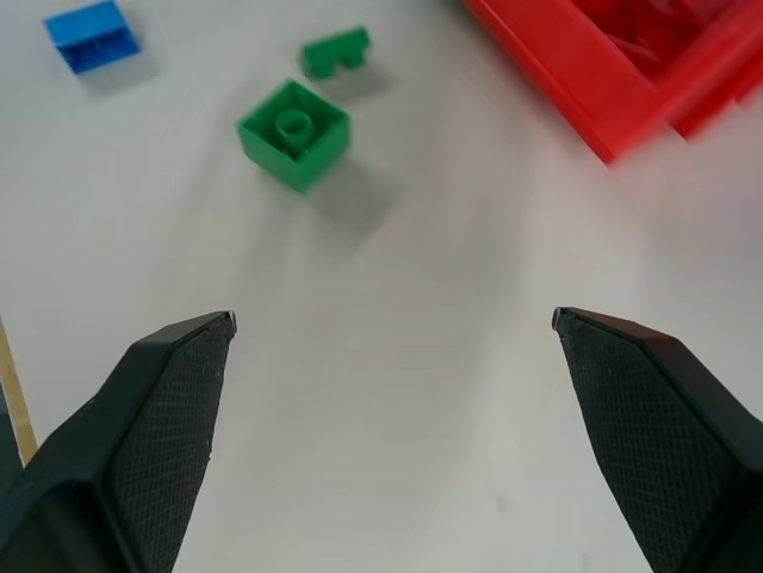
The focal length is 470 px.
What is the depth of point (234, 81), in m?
0.225
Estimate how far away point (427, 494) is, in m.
0.154
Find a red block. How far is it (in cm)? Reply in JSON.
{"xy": [628, 68], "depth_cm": 16.6}
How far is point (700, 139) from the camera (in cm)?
21.0
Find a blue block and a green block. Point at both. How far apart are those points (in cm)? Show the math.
Blue block: pixel (91, 36), depth ≈ 20.9 cm
Green block: pixel (295, 136), depth ≈ 18.2 cm
Difference in the image plane ≈ 11.0 cm
Depth difference = 20.9 − 18.2 = 2.7 cm
Total distance = √(difference in the image plane² + depth difference²) = √(11.0² + 2.7²) = 11.3 cm
